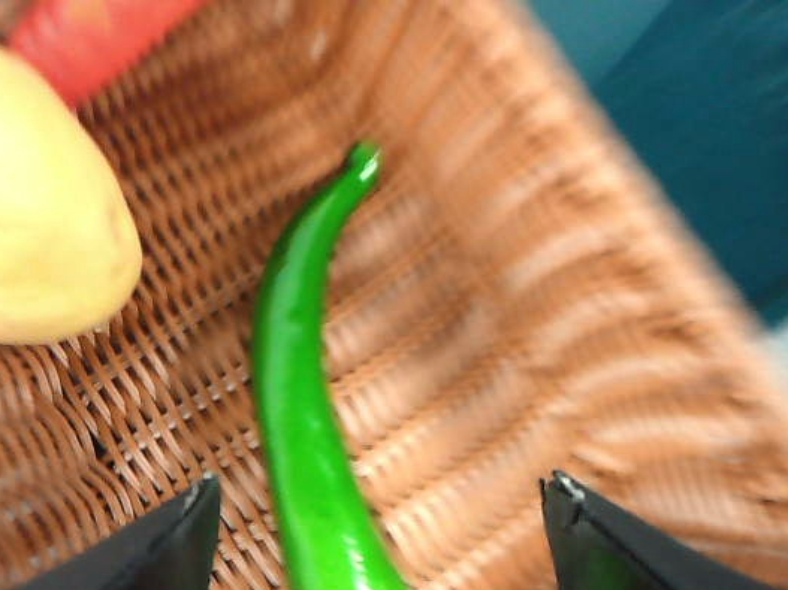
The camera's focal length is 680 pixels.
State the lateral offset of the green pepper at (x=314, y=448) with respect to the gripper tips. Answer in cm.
left 2.0 cm
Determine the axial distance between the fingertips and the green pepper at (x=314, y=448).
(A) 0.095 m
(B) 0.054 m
(B) 0.054 m
